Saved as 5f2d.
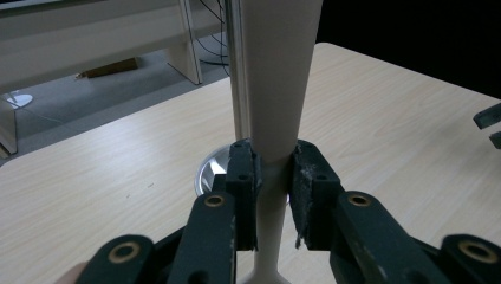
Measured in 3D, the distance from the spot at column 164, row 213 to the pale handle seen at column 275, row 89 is 0.300 m.
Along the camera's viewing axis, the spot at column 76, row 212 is 0.332 m out.
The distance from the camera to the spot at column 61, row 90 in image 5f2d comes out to 1.611 m.
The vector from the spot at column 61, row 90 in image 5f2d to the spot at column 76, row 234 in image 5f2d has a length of 1.689 m.
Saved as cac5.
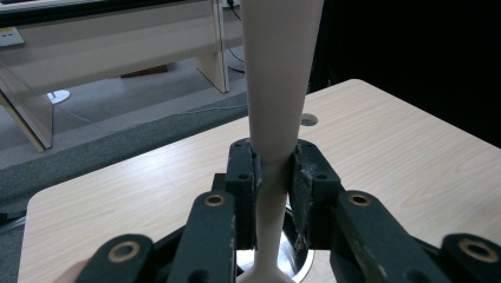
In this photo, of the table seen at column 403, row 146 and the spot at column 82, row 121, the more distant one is the spot at column 82, row 121.
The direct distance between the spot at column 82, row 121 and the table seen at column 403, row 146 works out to 1.594 m.
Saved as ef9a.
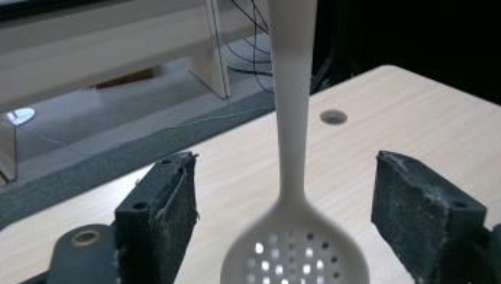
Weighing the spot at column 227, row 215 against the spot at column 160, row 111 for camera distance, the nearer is the spot at column 227, row 215.
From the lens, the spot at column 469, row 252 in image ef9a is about 0.067 m away.
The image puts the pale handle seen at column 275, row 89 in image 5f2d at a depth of 0.074 m.
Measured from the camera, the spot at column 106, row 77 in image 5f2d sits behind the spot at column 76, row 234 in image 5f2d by 1.415 m.
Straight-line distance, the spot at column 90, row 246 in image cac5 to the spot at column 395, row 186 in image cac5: 0.469 m.
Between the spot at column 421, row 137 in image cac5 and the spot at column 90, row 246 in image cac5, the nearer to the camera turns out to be the spot at column 90, row 246 in image cac5.
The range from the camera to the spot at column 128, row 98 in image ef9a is 1.733 m.
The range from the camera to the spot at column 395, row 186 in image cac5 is 0.415 m.
